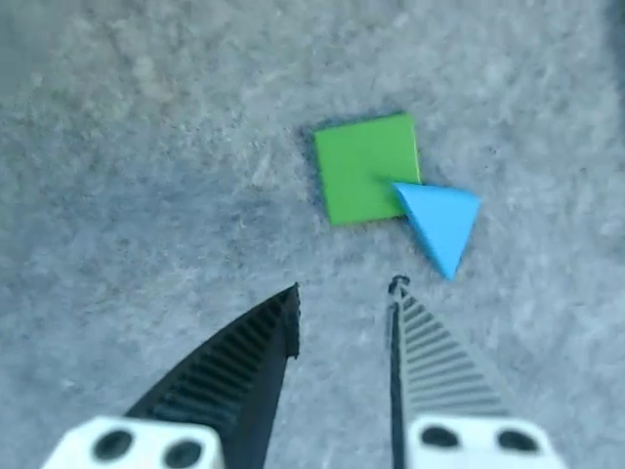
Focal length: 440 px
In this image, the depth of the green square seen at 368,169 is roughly 16cm.
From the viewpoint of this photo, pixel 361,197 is 16cm away.
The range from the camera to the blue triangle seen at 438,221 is 16cm.
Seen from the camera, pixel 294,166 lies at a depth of 17cm.
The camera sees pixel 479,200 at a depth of 16cm.
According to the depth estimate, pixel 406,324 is 11cm from the camera.
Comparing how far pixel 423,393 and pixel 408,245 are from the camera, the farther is pixel 408,245.
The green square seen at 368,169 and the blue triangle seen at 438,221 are 3cm apart.
